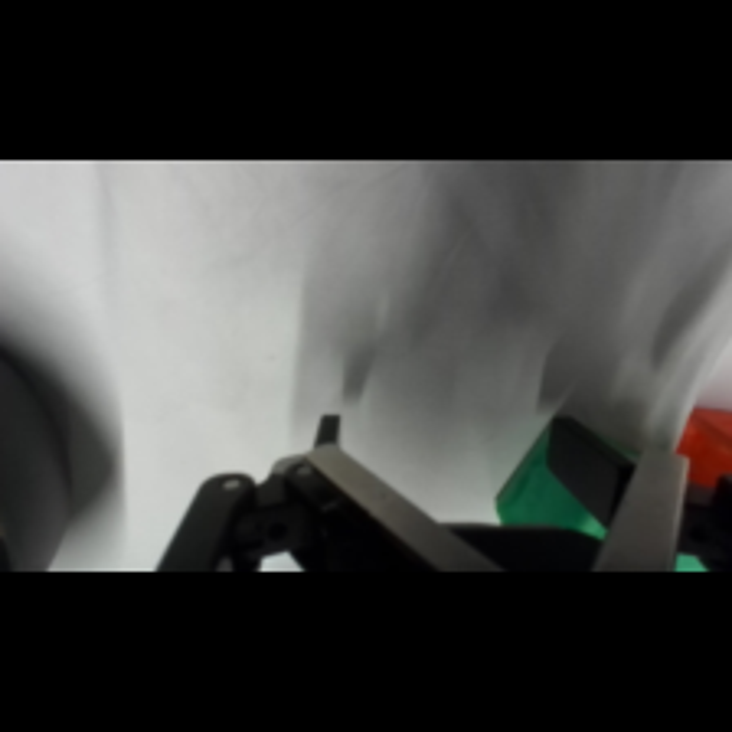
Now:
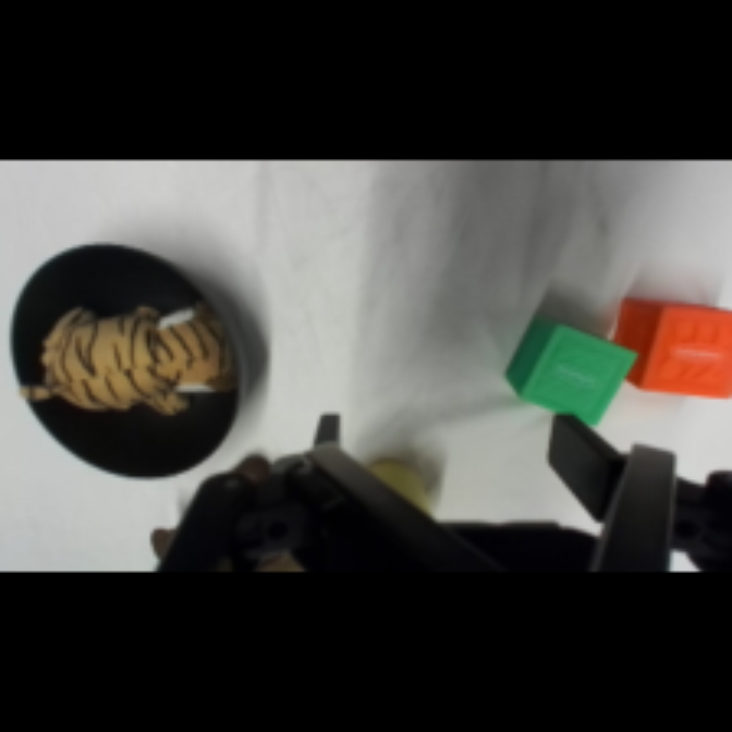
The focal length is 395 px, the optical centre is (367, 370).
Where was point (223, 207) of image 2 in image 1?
[2, 199]
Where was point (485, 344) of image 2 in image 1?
[467, 458]
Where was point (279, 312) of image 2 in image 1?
[124, 386]
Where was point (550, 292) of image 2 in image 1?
[583, 385]
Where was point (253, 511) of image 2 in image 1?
on the gripper
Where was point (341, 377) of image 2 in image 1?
hidden
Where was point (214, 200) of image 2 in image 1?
out of view
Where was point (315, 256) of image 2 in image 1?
[178, 299]
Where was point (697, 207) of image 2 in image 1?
out of view
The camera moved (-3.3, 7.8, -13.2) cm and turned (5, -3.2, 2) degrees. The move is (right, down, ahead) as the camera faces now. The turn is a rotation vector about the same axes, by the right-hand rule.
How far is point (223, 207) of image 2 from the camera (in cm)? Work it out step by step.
Same point in image 1: (2, 199)
Lens distortion: small
Corrected for the turn = (2, 199) rotated by (-5, 3.2, -2) degrees = (46, 257)
Shift in x = 46 - 223 = -177 px
Pixels from centre = 46 - 367 = -321 px
Depth = (focal length · move right - pixels from centre · move ahead) / shift = (395 · (-3.3) - (-321) · (-13.2)) / (-177) = (-1303.5 - 4237.2) / (-177) = -5540.7 / (-177) = 31.3 cm
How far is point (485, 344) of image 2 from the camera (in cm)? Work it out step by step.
Same point in image 1: (467, 458)
Lens distortion: small
Corrected for the turn = (467, 458) rotated by (-5, 3.2, -2) degrees = (497, 493)
Shift in y = 493 - 344 = 149 px
Pixels from centre = 493 - 370 = 123 px
Depth = (focal length · move down - pixels from centre · move ahead) / shift = (395 · 7.8 - 123 · (-13.2)) / 149 = (3081 - (-1623.6)) / 149 = 4704.6 / 149 = 31.6 cm
